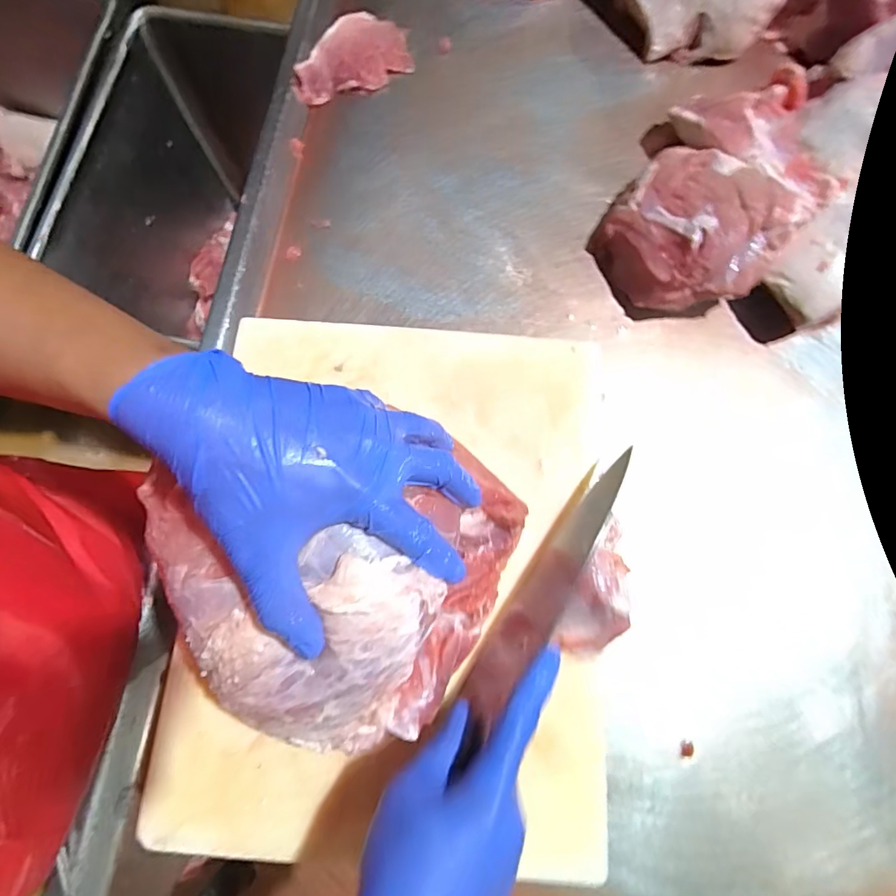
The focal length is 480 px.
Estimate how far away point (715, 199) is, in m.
0.502
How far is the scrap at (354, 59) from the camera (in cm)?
62.1
